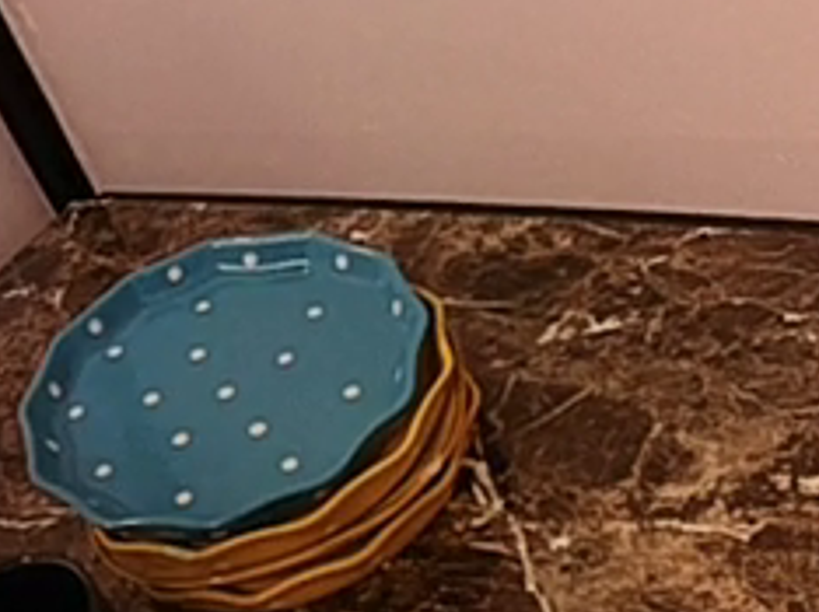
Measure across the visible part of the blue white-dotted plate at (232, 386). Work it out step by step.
Physical size ~ 19.4 cm
Edge pixels: (32, 474), (418, 301)
Apparent size = sqrt((418 - 32)**2 + (474 - 301)**2) = 423 px
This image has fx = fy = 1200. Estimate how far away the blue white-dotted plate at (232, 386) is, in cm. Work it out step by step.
Distance from the camera = focal length * physical size / apparent size = 1200 * 19.4 / 423 = 55.0 cm
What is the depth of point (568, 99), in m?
0.675
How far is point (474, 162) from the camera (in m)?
0.747
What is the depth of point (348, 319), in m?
0.571
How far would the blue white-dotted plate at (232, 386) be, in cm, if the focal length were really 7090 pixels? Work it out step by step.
Distance from the camera = focal length * physical size / apparent size = 7090 * 19.4 / 423 = 325.2 cm
